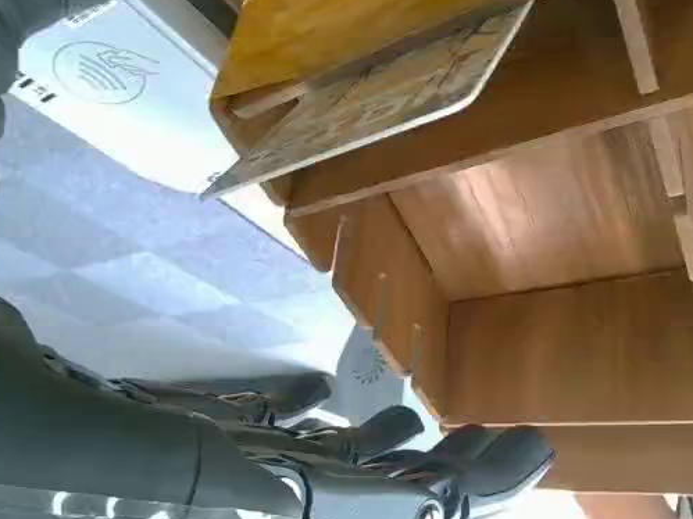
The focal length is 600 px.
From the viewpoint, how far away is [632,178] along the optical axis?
17.4 cm

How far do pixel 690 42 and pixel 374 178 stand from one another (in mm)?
75

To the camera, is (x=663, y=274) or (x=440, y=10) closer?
(x=440, y=10)

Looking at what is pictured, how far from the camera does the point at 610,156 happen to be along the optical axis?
6.78 inches

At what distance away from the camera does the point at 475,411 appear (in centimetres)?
20.6

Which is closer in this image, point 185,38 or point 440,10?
point 440,10

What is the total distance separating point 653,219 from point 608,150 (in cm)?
2.9

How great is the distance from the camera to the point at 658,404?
17.0cm

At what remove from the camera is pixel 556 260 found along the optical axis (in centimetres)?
20.5

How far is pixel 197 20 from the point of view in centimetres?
19.1

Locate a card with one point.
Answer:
(381, 95)

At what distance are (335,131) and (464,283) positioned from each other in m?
0.14

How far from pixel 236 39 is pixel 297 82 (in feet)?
0.12

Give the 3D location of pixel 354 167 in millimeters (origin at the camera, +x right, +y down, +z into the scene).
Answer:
(3, -24, 160)

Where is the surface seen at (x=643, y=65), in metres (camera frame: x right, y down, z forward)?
(0.056, -0.036, 0.110)

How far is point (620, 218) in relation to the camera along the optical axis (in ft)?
0.61

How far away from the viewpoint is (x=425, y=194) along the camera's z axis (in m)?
0.21
